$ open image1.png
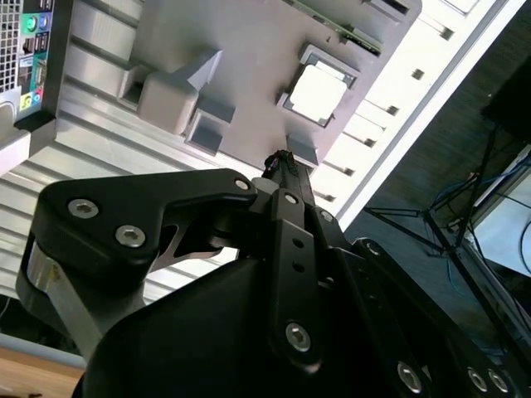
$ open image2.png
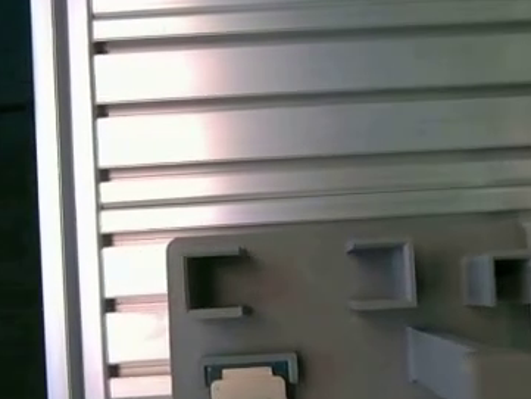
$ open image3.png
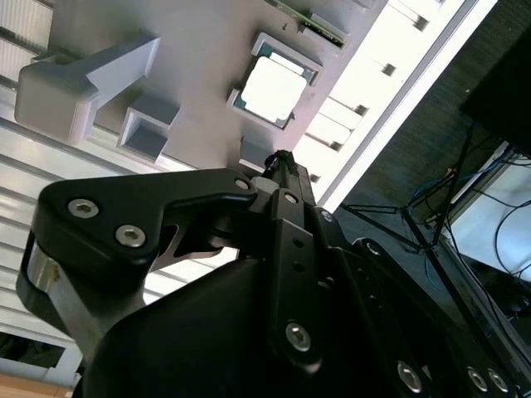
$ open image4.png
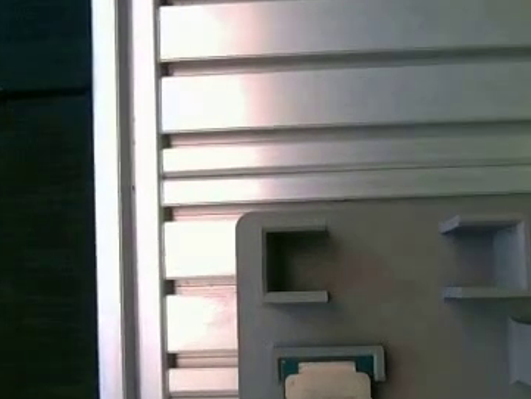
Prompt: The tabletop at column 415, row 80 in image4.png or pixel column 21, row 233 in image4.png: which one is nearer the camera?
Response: tabletop at column 415, row 80 in image4.png

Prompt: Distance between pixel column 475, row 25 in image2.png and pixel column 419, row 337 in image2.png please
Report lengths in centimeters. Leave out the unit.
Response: 19.7

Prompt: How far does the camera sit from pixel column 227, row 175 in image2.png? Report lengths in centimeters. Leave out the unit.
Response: 36.4

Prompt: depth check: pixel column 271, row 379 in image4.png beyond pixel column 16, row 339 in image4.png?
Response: No.

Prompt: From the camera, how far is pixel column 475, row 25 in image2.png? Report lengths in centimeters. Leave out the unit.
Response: 36.9

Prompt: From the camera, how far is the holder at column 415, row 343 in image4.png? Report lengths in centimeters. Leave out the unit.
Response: 29.4

